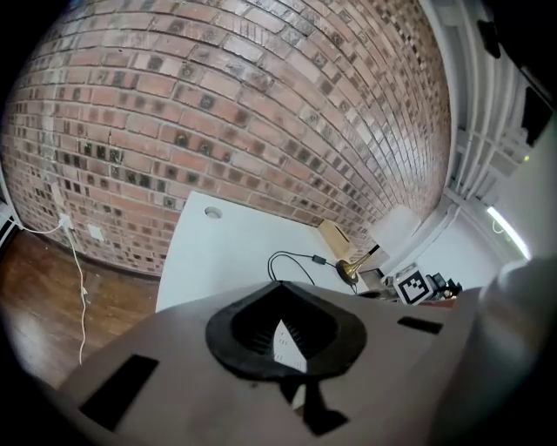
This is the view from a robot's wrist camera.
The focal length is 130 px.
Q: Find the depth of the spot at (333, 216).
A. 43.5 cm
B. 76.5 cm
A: B.
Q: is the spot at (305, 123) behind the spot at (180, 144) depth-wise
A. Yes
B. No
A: A.
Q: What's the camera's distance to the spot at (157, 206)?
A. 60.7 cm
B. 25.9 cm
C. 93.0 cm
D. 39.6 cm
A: D.
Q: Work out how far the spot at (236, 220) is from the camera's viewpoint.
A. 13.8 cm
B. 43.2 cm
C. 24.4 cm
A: B.
